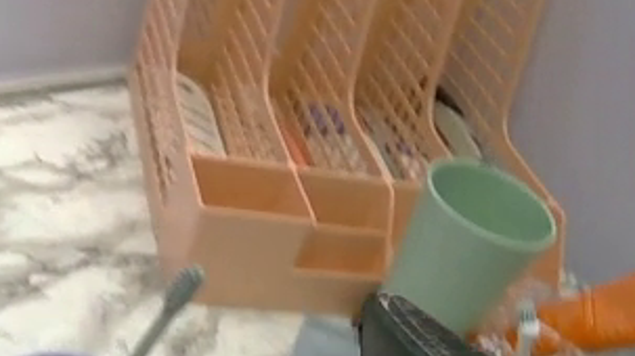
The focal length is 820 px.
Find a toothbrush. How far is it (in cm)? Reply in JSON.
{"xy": [189, 279], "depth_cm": 36.2}
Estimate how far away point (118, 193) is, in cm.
67.4
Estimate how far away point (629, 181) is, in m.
0.77
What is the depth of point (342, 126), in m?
0.82
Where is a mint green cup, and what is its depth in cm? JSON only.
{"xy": [460, 262], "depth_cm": 49.9}
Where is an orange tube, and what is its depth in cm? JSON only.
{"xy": [627, 310], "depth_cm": 47.6}
